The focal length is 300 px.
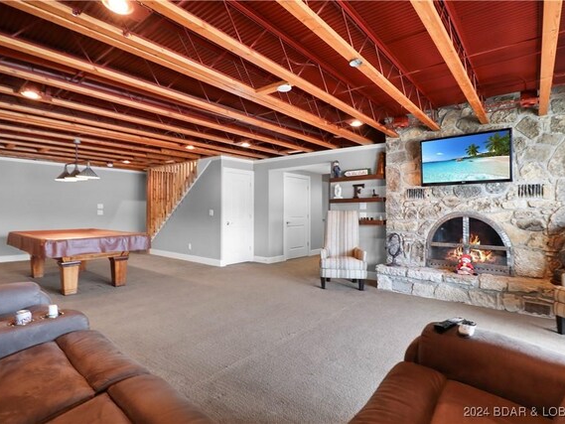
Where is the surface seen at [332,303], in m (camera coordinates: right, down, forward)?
(0.66, 1.21, 3.96)

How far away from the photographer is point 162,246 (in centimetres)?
812

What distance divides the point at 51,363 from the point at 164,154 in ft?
19.1

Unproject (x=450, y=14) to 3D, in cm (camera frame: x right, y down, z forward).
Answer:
(127, -149, 224)

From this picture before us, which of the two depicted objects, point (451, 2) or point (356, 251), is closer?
point (451, 2)

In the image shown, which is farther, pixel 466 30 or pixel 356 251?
pixel 356 251

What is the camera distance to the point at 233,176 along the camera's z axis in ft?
22.8

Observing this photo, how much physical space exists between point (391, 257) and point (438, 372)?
347 centimetres

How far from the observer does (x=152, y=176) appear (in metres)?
8.71

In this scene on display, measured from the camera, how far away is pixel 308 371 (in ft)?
7.49

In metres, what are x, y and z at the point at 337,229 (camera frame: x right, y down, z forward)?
(0.95, 0.31, 5.18)

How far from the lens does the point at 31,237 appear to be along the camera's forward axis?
466 cm

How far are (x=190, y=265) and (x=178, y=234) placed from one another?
1.36 meters

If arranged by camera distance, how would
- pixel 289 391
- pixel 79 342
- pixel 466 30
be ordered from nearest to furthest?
1. pixel 79 342
2. pixel 289 391
3. pixel 466 30

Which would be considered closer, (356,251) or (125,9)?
(125,9)

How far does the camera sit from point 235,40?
223 cm

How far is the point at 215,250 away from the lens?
6.79 meters

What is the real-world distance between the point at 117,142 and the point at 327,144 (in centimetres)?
388

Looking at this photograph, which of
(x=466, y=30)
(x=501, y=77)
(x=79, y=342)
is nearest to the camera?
(x=79, y=342)

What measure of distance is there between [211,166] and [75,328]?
544 centimetres

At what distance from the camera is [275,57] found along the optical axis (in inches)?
107

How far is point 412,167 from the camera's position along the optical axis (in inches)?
184

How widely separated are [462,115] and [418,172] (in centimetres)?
96
